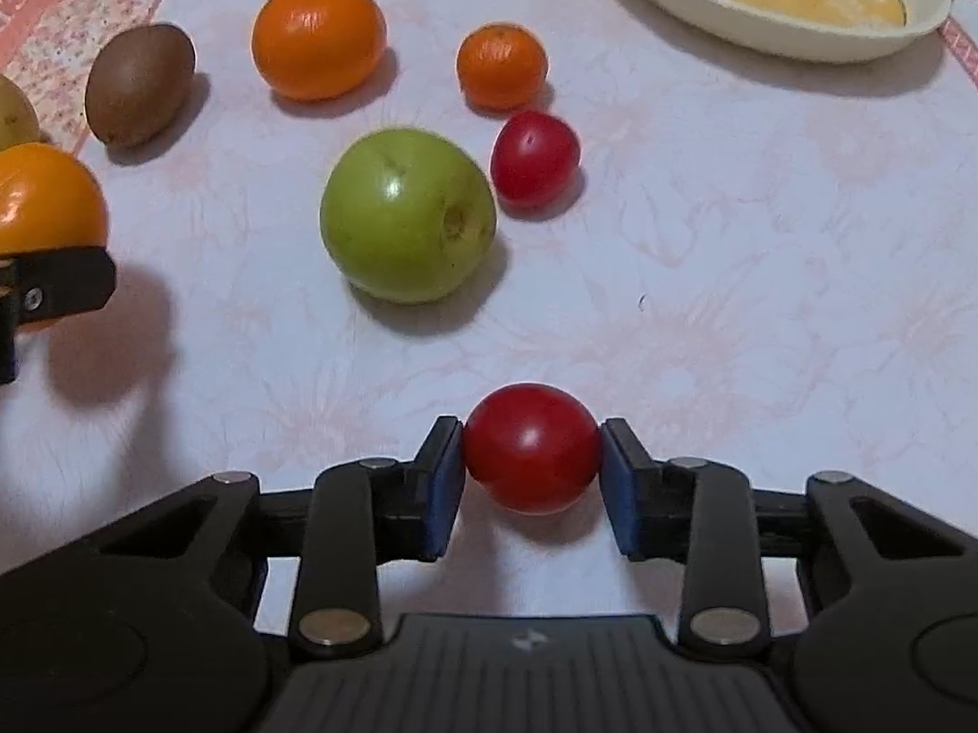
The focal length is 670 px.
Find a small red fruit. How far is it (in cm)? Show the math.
Location: (530, 449)
Edges: (484, 398), (581, 495)
Size in pixels = √((581 - 484)² + (495 - 398)²) = 137 px
Real size ≈ 2.9 cm
Depth = focal length · real size / size in pixels = 670 · 2.9 / 137 = 14.2 cm
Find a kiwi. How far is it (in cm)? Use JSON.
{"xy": [138, 87], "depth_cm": 24.0}
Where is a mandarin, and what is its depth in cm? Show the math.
Location: (501, 68)
Edges: (456, 70), (548, 70)
Size in pixels = 548 - 456 = 92 px
Real size ≈ 3.6 cm
Depth = focal length · real size / size in pixels = 670 · 3.6 / 92 = 26.2 cm
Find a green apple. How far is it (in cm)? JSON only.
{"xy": [408, 215], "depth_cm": 18.1}
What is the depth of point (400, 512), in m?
0.096
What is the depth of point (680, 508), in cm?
9.8
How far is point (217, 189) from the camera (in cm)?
24.5
